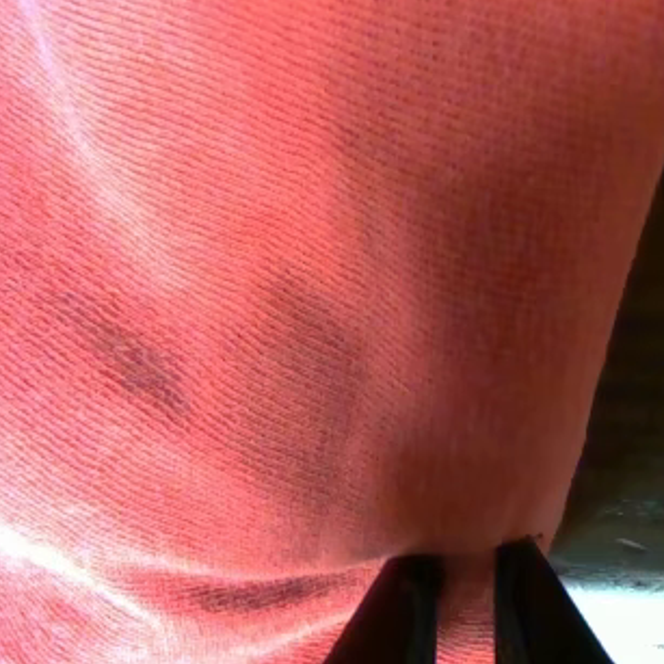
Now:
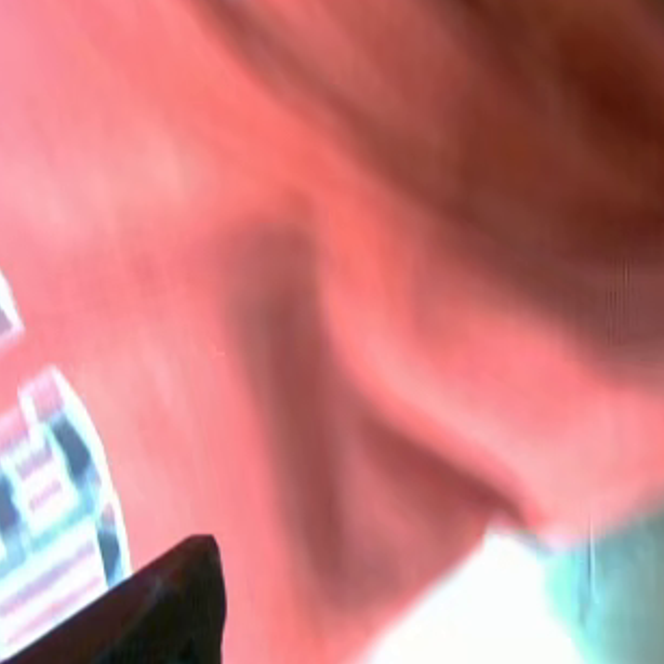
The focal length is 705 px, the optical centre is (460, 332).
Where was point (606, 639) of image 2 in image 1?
out of view
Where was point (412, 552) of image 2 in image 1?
out of view
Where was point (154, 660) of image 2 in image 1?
on the gripper
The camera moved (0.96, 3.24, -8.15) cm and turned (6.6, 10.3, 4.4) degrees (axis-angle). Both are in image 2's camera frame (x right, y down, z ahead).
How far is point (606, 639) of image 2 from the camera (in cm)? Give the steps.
In image 1: out of view, so can't triangulate
Estimated depth ~ 18.2 cm
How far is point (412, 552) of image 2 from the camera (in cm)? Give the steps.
In image 1: out of view, so can't triangulate
Estimated depth ~ 18.4 cm
